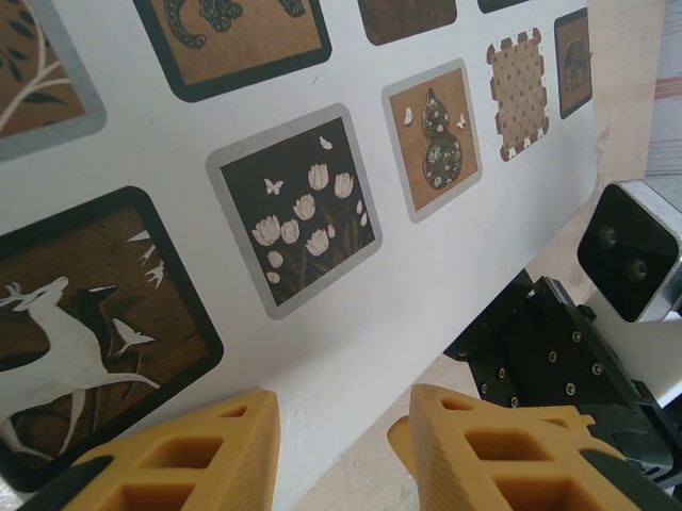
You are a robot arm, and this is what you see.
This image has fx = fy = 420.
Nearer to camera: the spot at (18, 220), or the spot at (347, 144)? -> The spot at (18, 220).
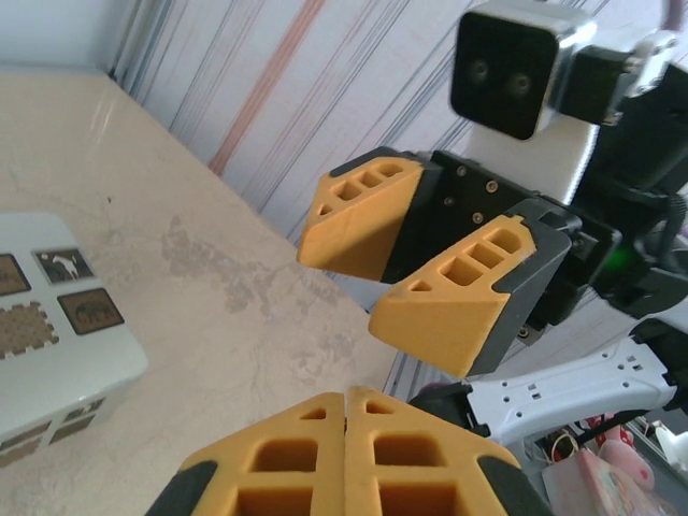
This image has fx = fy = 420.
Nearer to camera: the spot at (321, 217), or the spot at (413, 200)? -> The spot at (321, 217).
